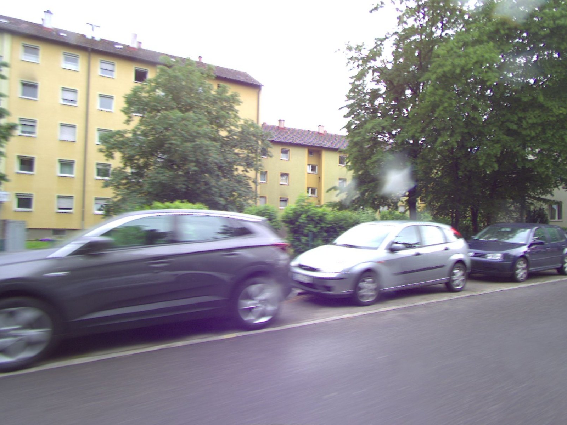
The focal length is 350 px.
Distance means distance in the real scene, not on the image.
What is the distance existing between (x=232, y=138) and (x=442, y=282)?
16292mm

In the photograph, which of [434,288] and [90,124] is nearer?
[434,288]

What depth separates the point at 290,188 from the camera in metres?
40.8

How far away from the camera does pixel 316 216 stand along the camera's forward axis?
14.4m

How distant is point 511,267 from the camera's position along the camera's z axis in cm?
885

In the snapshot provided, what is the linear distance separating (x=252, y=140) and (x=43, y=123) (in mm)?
17712

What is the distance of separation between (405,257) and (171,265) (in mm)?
4462

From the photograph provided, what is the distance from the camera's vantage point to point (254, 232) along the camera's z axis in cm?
497

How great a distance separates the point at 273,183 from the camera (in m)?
40.0

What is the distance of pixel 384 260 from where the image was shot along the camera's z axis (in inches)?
251

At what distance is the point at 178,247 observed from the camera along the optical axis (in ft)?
14.0

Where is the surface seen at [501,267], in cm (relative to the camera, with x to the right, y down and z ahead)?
(548, 133, 882)

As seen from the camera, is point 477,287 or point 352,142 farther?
point 352,142

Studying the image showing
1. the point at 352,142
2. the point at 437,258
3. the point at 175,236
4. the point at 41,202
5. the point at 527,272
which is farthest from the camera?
the point at 41,202

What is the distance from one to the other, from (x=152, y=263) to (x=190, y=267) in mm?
443

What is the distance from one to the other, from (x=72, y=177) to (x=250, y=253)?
93.0 feet

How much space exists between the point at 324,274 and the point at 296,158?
35.9m

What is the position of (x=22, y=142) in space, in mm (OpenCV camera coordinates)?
(-19740, -5109, 26198)

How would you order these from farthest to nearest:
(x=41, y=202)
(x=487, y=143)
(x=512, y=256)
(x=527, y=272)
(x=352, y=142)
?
(x=41, y=202) > (x=352, y=142) > (x=487, y=143) > (x=527, y=272) > (x=512, y=256)

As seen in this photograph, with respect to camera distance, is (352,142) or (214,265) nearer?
(214,265)

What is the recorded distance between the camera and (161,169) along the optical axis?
17446 mm

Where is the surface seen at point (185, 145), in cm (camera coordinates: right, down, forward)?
(-468, -309, 1662)

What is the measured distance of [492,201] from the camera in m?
19.6
